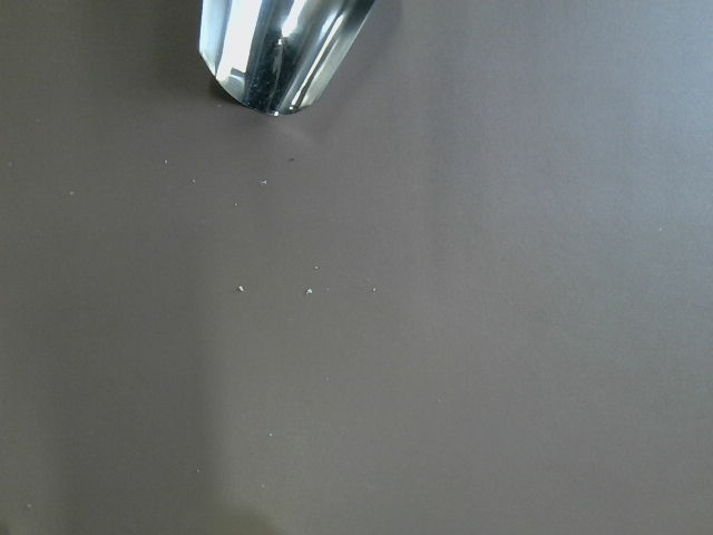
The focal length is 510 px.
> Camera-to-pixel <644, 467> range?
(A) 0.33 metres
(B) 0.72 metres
A
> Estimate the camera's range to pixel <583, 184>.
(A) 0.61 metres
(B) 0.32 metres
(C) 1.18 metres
B
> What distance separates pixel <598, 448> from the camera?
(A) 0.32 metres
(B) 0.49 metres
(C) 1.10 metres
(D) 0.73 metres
A
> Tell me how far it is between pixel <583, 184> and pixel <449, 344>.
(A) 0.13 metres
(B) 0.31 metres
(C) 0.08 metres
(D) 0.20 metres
A
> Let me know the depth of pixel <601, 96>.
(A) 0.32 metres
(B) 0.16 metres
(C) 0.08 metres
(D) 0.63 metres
A
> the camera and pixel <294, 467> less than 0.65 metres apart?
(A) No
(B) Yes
B
